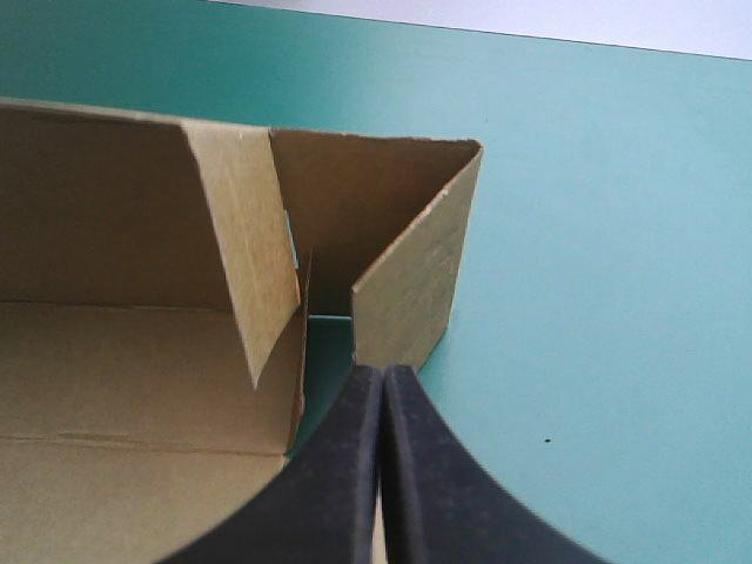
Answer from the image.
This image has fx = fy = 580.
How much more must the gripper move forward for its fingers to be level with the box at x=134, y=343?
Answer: 24.1 cm
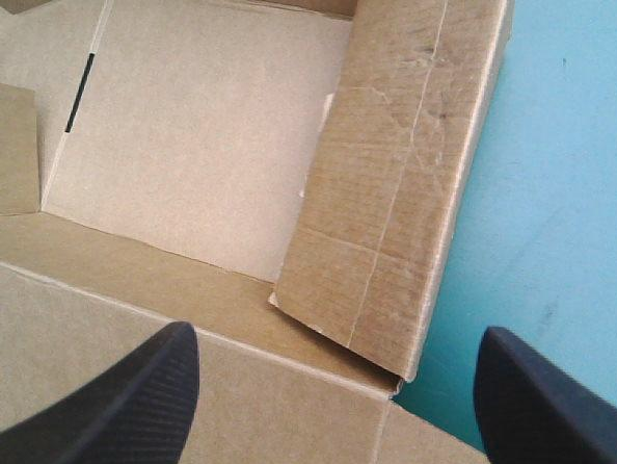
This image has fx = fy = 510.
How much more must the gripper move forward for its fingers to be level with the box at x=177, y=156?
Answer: 23.7 cm
